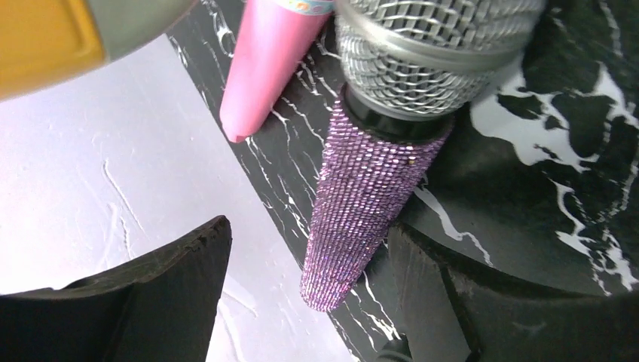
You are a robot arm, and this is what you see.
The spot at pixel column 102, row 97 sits 339 millimeters from the camera.
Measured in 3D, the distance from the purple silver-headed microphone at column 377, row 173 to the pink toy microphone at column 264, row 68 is 87 millimeters.
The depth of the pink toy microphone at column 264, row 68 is 164 millimeters.
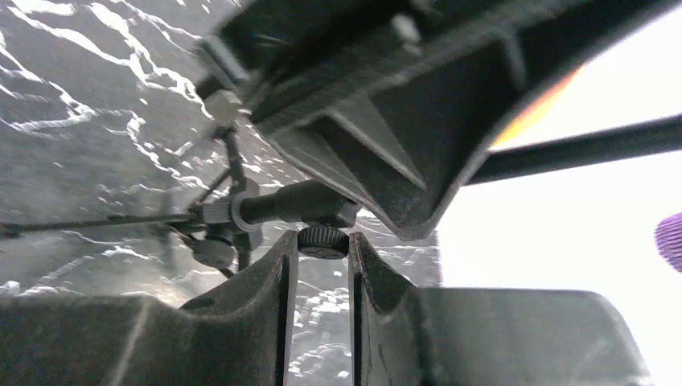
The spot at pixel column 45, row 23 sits 205 millimeters from the camera.
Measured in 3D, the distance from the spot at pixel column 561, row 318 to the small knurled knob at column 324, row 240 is 107 millimeters.
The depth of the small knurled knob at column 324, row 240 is 136 millimeters.
